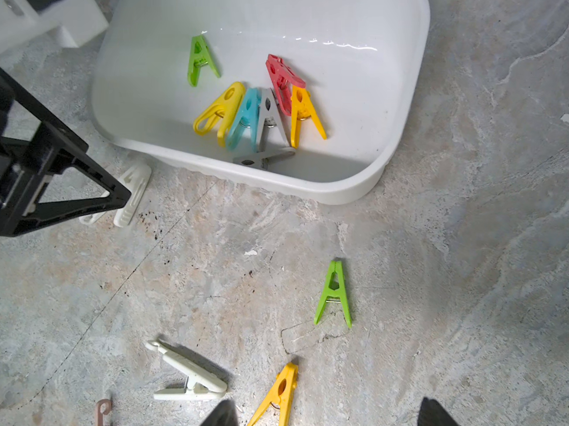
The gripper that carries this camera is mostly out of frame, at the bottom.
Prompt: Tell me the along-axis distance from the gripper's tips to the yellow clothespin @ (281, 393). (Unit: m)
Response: 0.091

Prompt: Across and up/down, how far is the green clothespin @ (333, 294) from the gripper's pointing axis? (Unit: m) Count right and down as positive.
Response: 0.008, 0.043

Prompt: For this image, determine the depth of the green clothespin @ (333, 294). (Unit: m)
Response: 0.229

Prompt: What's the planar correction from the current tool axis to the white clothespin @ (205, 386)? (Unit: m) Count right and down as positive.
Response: -0.094, 0.108

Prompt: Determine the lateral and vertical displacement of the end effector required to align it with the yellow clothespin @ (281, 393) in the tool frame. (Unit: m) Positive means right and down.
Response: -0.032, 0.103

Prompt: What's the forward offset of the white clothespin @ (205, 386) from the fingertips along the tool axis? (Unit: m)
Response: 0.101

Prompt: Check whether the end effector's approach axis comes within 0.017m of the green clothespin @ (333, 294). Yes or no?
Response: No.

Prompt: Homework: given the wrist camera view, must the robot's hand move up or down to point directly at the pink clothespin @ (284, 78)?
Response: up

